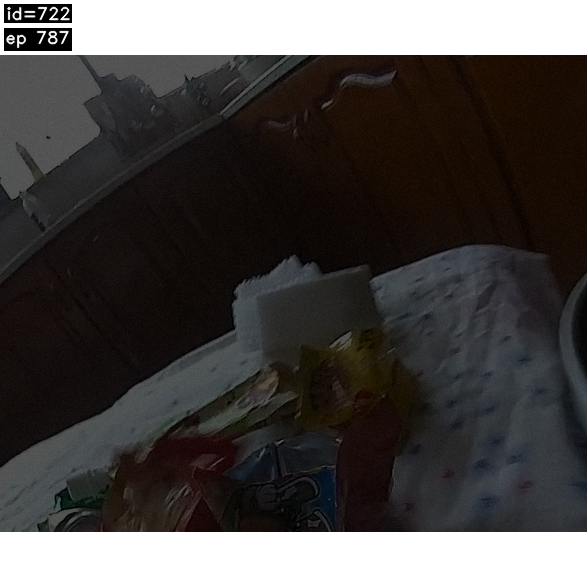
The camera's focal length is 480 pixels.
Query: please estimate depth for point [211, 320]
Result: approx. 1567 millimetres
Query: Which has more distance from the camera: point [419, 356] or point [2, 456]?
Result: point [2, 456]
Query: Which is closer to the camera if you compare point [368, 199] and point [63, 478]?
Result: point [63, 478]
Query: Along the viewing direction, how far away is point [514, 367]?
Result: approx. 222 millimetres
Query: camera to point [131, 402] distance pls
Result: approx. 486 millimetres
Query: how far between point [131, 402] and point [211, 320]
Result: approx. 1085 millimetres
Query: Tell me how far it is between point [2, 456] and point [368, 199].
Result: approx. 1338 millimetres
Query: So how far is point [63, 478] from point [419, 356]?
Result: approx. 371 millimetres
